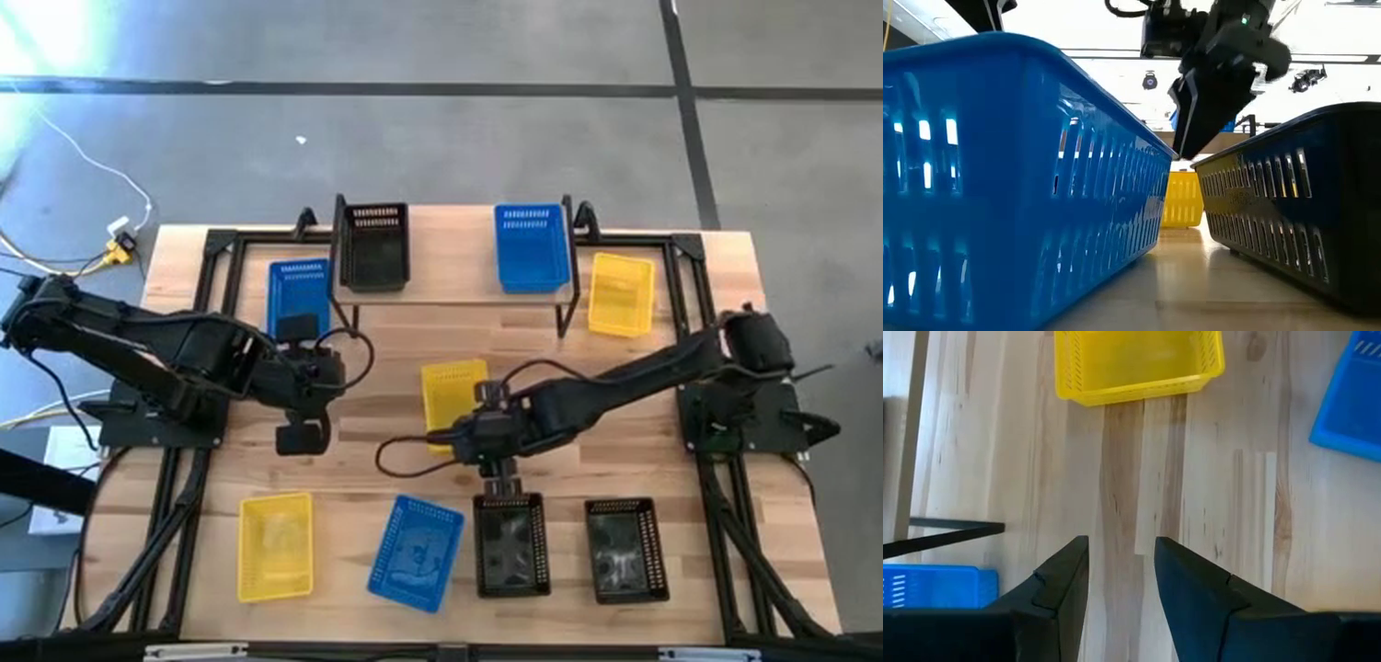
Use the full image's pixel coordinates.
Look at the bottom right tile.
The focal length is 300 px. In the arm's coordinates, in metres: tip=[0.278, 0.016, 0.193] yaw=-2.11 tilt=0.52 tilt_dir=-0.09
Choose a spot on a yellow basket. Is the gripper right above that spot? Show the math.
Yellow basket: pixel (1135, 363)
Where the gripper would land: (1159, 539)
Error right in the image: about -0.022 m
Error up in the image: about 0.198 m
Image right, in the arm's axes = (cos(yaw), sin(yaw)) = (cos(-2.11), sin(-2.11)) = (-0.513, -0.858)
Image up, in the arm's axes = (-sin(yaw), cos(yaw)) = (0.858, -0.513)
Move = error right * image right + error up * image up = -0.022 * (-0.513, -0.858) + 0.198 * (0.858, -0.513) = (0.181, -0.083) m
Goal = tip + move = (0.278, 0.016) + (0.181, -0.083) = (0.459, -0.067) m
Length of the move = sqrt(0.181^2 + (-0.083)^2) = 0.199 m
Lined up (within 0.02 m)? 0.199 >= 0.02, so no
